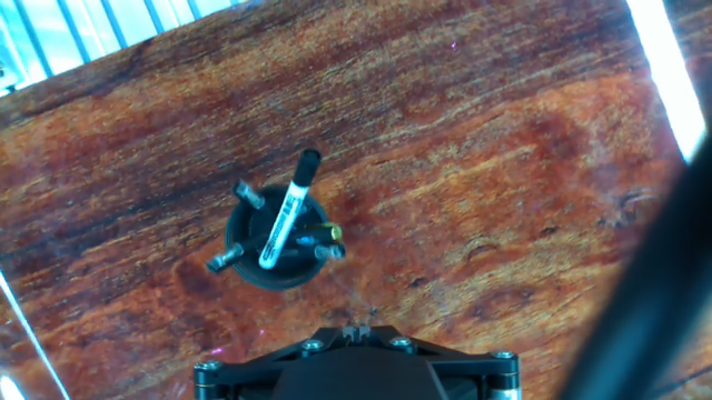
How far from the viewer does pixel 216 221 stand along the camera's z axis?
1.715ft

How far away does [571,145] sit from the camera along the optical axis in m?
0.533

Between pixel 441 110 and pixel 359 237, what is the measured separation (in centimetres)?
15.8

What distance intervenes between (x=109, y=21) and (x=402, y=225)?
363 mm

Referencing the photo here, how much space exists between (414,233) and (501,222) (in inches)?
3.67

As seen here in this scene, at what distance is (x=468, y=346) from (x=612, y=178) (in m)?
0.235

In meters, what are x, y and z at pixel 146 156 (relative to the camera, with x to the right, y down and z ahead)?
(-0.219, -0.052, 0.516)

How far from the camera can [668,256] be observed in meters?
0.543

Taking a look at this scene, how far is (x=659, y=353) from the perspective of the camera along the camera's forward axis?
0.548m

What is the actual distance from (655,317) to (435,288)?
242 millimetres

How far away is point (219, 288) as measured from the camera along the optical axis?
20.75 inches

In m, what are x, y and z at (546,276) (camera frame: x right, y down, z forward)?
(0.200, 0.074, 0.540)

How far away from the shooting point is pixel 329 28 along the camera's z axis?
51.5cm

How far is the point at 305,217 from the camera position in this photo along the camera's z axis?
1.465 ft

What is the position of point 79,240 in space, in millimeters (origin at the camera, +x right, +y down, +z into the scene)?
(-289, 34, 519)

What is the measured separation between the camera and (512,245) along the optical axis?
0.537m

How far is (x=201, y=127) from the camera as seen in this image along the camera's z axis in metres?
0.516

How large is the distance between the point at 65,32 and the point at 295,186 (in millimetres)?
313
